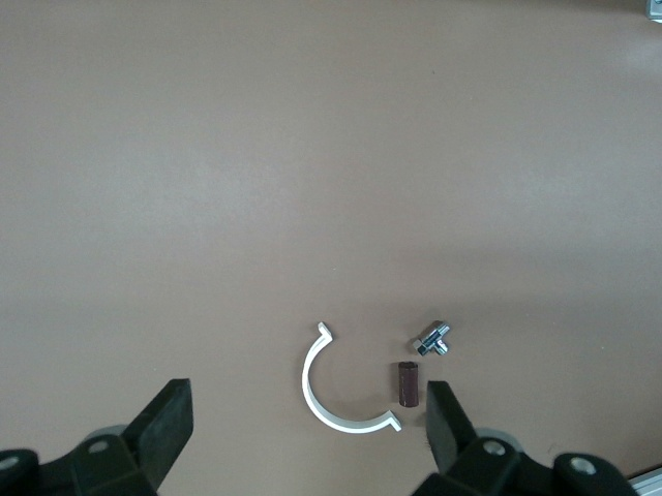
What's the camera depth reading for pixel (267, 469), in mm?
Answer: Roughly 628 millimetres.
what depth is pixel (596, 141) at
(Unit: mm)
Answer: Roughly 585 millimetres.
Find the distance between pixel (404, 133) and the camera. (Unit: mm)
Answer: Roughly 586 millimetres.
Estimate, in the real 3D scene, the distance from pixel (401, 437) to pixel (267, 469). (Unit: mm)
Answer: Roughly 218 millimetres.
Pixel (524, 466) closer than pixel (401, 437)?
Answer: Yes.
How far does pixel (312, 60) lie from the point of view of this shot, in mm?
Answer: Roughly 579 millimetres.
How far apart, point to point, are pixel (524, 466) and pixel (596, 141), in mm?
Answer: Roughly 627 millimetres.
